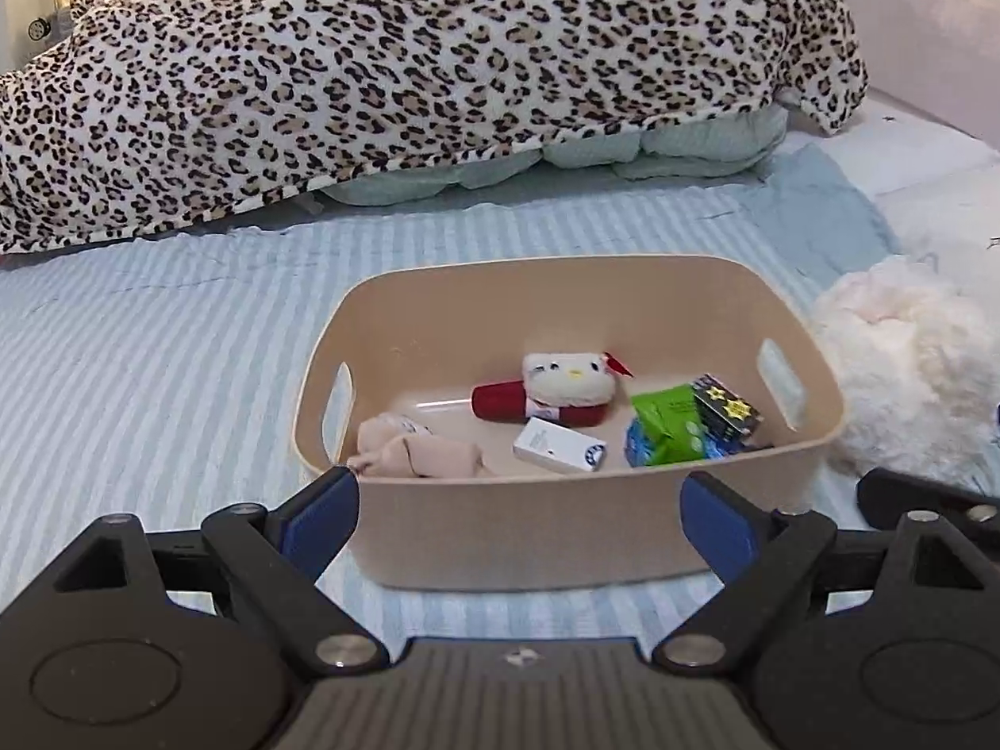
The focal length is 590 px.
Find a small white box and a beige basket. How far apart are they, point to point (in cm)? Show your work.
Small white box: pixel (559, 447), depth ~ 40.8 cm
Beige basket: pixel (561, 532), depth ~ 27.8 cm
Difference across the image ~ 1.9 cm
Depth difference = 40.8 - 27.8 = 13.0 cm
Distance = sqrt(difference across the image**2 + depth difference**2) = sqrt(1.9**2 + 13.0**2) = 13.1 cm
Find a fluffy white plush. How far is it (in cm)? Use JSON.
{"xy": [910, 366], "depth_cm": 34.7}
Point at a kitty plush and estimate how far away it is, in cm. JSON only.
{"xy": [569, 378], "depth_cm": 42.4}
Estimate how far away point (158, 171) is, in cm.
63.1
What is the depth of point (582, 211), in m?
0.72
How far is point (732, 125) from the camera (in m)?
0.75
